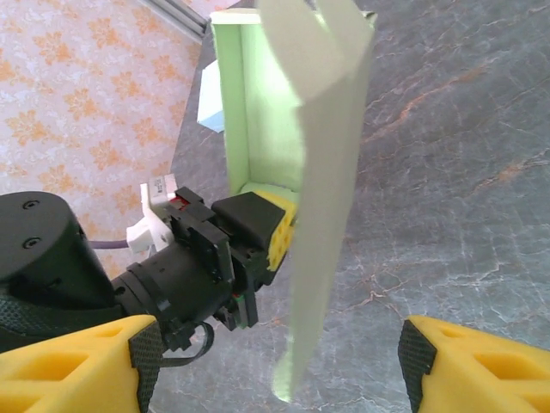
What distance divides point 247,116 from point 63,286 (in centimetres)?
17.8

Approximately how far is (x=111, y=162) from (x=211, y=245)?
20.88 inches

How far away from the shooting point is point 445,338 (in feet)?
0.243

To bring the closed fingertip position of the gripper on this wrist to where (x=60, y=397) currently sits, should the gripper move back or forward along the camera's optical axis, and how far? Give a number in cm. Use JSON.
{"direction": "back", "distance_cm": 3.9}

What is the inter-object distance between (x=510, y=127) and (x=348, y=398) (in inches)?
10.67

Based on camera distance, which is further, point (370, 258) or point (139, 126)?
point (139, 126)

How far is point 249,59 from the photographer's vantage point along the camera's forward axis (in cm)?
23.7

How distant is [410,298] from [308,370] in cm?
12.9

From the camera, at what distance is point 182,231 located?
0.220m

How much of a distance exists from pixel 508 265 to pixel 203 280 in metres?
0.222

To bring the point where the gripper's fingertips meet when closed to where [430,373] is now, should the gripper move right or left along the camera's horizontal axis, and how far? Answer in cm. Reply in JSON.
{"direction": "right", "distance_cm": 3.4}

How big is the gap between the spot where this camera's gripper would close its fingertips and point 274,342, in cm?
30.6

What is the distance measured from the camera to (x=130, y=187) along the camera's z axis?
0.662m

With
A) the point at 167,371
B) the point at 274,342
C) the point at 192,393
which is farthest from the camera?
the point at 167,371

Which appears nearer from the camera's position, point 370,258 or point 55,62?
point 370,258

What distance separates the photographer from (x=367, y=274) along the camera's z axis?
32.1 centimetres

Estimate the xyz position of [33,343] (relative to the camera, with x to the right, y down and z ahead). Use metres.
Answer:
(-0.102, 0.058, 0.138)

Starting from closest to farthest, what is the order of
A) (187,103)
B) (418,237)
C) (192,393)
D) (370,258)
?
(418,237) → (370,258) → (192,393) → (187,103)

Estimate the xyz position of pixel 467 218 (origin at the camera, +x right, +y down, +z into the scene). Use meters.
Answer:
(0.155, 0.013, 0.274)

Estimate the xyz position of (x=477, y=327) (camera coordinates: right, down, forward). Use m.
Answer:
(0.150, 0.093, 0.251)

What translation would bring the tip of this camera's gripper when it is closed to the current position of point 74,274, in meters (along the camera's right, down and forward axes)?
(-0.086, -0.005, 0.047)

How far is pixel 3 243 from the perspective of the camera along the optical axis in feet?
0.422

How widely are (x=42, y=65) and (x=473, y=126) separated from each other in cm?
63.5

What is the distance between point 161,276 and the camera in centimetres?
20.2

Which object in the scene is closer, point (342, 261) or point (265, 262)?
point (265, 262)

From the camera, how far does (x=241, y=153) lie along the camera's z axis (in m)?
0.283

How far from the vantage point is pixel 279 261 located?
0.861 feet
